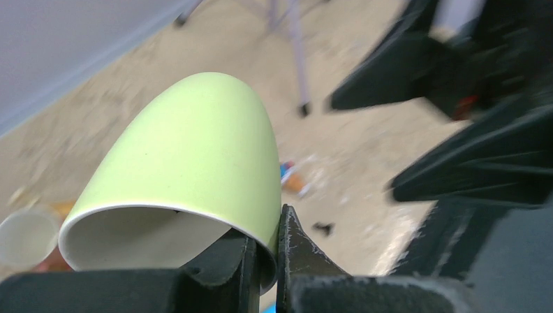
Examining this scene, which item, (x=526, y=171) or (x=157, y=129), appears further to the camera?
(x=526, y=171)

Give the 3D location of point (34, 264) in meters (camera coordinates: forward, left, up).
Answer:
(0.398, 0.316, -0.141)

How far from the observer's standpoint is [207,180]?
0.332ft

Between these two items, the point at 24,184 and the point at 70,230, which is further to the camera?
the point at 24,184

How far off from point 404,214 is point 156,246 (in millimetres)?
500

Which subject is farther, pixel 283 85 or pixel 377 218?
pixel 283 85

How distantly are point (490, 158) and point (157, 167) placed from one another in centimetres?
14.4

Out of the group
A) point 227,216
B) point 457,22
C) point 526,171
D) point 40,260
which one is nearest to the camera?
point 227,216

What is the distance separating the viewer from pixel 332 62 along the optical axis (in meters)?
0.660

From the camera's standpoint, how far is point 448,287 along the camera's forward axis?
3.2cm

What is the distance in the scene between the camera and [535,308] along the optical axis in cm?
48.5

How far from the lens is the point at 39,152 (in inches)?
22.03

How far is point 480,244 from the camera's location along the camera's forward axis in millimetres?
524

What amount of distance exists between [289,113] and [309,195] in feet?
0.570

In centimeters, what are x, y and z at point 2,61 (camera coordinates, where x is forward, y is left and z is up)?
(52.4, 46.4, 16.0)

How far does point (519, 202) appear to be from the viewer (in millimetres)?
142

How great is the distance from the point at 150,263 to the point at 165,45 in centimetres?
62.2

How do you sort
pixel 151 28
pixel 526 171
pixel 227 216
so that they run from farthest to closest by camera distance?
pixel 151 28 → pixel 526 171 → pixel 227 216

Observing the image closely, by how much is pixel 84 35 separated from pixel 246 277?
27.08 inches

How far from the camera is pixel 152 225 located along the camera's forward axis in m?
0.145

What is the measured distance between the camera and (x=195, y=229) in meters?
0.154

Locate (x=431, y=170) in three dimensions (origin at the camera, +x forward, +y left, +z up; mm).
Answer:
(140, -75, -7)

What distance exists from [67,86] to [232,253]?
0.686 m
